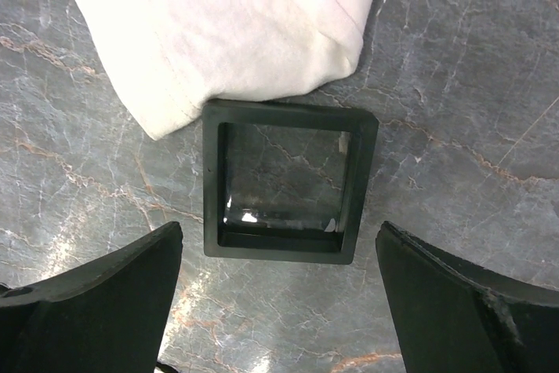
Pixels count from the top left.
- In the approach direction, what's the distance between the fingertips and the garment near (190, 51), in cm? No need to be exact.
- Roughly 4 cm.
